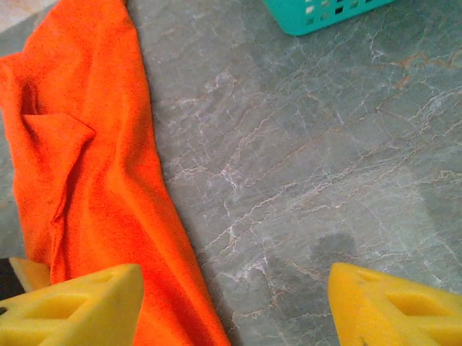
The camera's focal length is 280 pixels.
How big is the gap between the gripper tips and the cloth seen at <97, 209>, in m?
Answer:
0.173
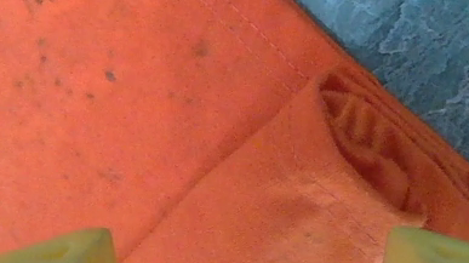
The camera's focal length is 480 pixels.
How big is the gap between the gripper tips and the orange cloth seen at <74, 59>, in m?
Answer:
0.100
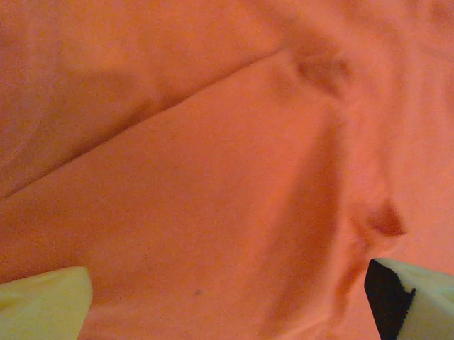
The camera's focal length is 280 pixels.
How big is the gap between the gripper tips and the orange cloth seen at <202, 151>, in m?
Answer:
0.057
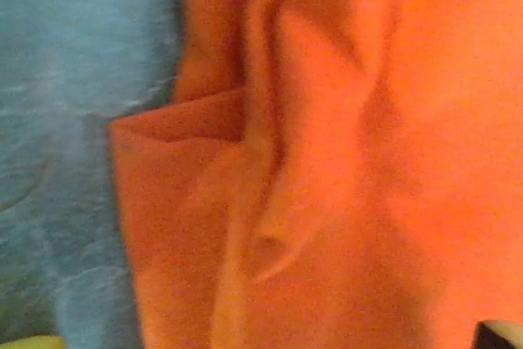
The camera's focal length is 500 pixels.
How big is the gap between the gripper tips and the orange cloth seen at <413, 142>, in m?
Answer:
0.060
